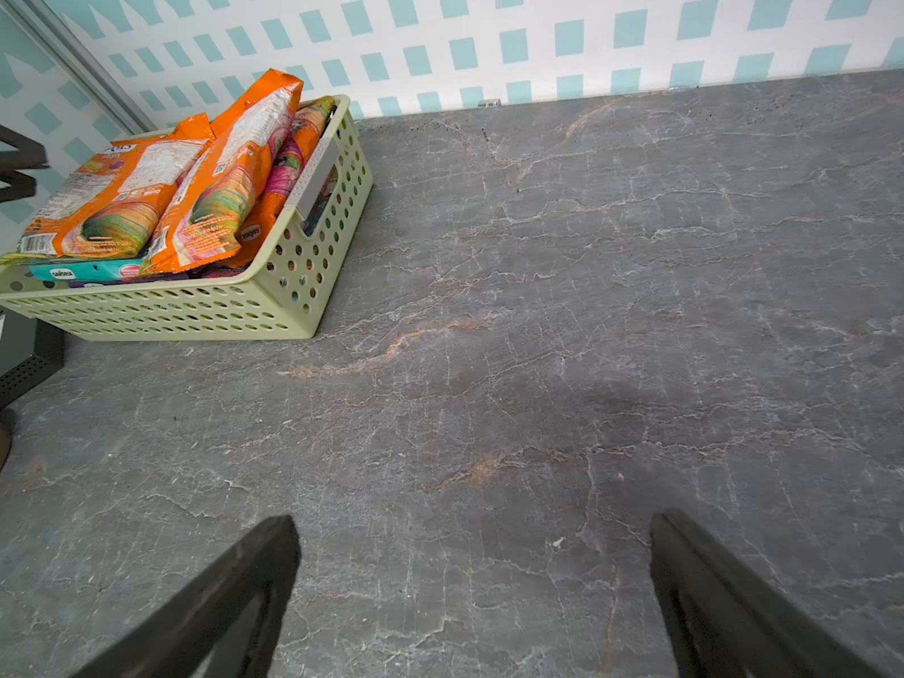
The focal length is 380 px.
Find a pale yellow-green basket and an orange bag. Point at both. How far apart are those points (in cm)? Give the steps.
Pale yellow-green basket: at (267, 302), depth ~ 27.2 cm
Orange bag: at (211, 205), depth ~ 26.7 cm
Offset in the image plane ~ 7.3 cm
Depth offset = 27.2 - 26.7 = 0.5 cm
Total distance = sqrt(offset in the image plane**2 + depth offset**2) = sqrt(7.3**2 + 0.5**2) = 7.3 cm
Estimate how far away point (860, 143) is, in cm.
29.8
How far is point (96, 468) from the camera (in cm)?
30.3
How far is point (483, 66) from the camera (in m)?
0.46
